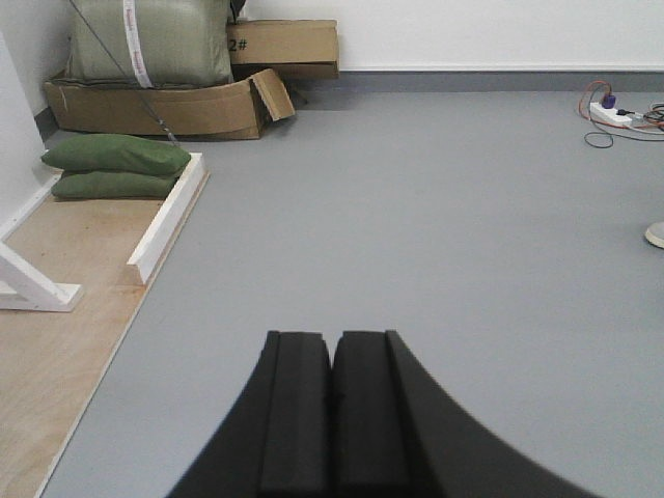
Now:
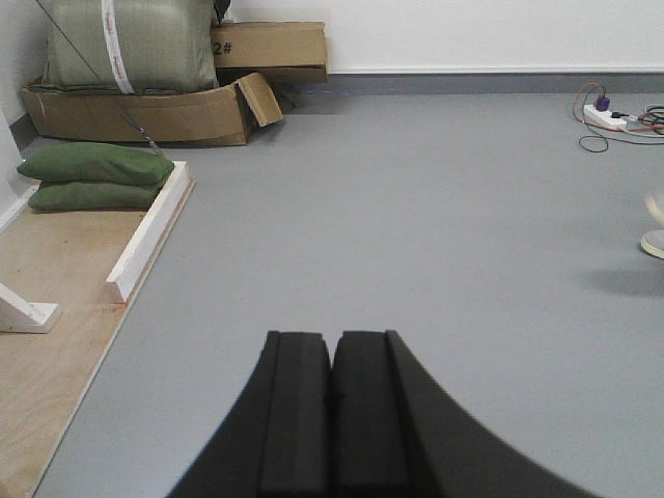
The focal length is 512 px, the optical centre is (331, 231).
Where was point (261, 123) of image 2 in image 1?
[274, 118]
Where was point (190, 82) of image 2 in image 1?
[206, 77]
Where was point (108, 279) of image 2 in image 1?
[129, 262]
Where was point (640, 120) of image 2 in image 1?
[645, 118]
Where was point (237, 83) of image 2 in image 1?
[251, 79]
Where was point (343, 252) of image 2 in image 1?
[353, 241]
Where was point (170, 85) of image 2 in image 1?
[187, 80]
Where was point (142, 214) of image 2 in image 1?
[160, 202]
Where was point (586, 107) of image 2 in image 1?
[592, 104]
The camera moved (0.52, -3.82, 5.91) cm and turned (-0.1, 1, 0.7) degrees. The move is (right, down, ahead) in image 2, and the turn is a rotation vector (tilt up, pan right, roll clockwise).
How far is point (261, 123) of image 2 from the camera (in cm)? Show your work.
Same point in image 1: (274, 118)
Lens distortion: small
With the camera's turn undone = (274, 118) rotated by (0.1, -1, -0.7) degrees = (264, 118)
Shift in y = 118 - 123 = -5 px, too small to triangulate
Estimated depth: about 213.7 cm
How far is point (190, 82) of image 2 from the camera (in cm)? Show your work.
Same point in image 1: (206, 77)
Lens distortion: small
With the camera's turn undone = (206, 77) rotated by (0.1, -1, -0.7) degrees = (195, 77)
Shift in x = 195 - 190 = 5 px, too small to triangulate
Estimated depth: about 200.9 cm
